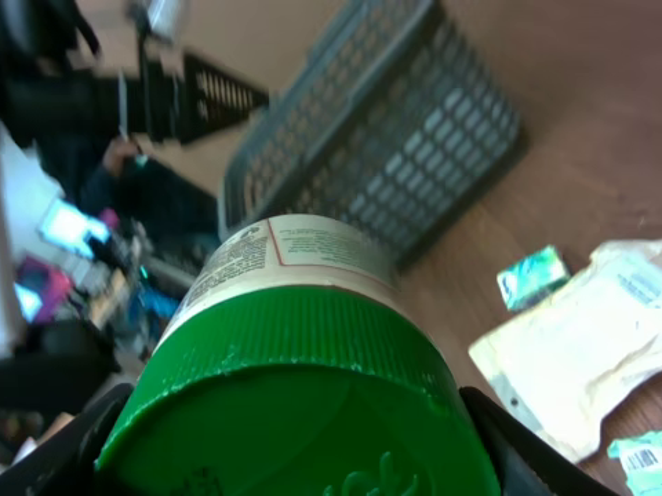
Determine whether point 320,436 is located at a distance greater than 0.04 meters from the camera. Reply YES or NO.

YES

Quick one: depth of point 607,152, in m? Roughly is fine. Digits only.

0.56

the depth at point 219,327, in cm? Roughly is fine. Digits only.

7

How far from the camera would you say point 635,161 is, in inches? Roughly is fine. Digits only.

21

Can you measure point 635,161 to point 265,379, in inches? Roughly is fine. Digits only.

23

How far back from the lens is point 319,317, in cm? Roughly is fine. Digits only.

7

